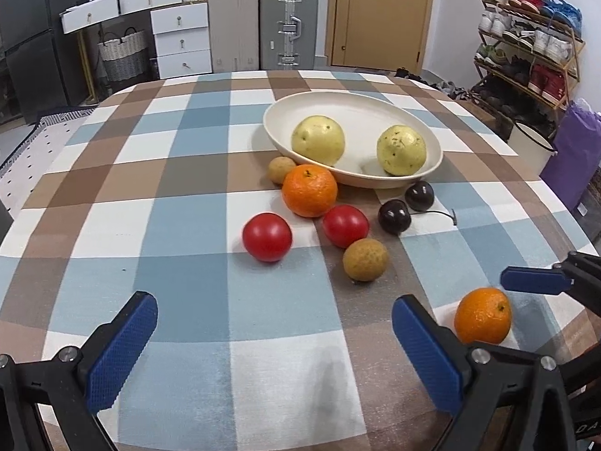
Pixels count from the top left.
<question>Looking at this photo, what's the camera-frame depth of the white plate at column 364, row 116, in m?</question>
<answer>Roughly 0.425 m from the viewpoint.</answer>
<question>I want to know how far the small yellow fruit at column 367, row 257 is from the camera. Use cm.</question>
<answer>Estimated at 19.9 cm.</answer>
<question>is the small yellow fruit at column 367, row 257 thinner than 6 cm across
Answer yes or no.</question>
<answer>yes</answer>
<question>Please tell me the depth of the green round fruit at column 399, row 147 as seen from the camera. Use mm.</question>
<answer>280 mm or so.</answer>
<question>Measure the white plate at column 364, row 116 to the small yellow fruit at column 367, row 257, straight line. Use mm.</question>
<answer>About 305 mm apart.</answer>
